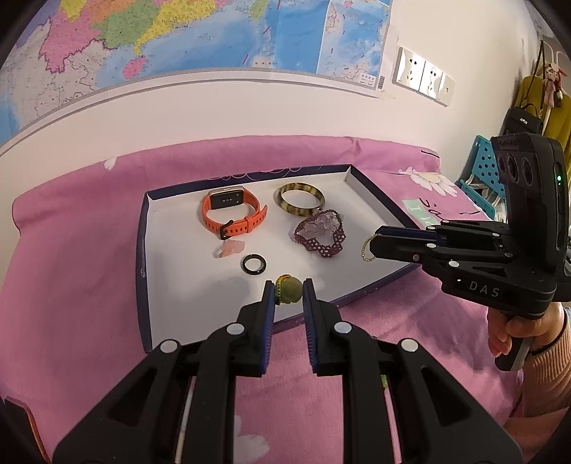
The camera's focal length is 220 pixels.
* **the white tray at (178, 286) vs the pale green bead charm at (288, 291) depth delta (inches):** 2
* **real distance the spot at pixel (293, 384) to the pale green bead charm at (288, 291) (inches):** 3
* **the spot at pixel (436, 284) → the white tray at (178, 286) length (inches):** 11
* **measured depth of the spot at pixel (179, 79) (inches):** 9
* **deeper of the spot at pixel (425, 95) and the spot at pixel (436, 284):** spot at pixel (425, 95)
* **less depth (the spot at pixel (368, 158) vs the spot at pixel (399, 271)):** spot at pixel (399, 271)
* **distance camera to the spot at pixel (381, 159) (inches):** 17
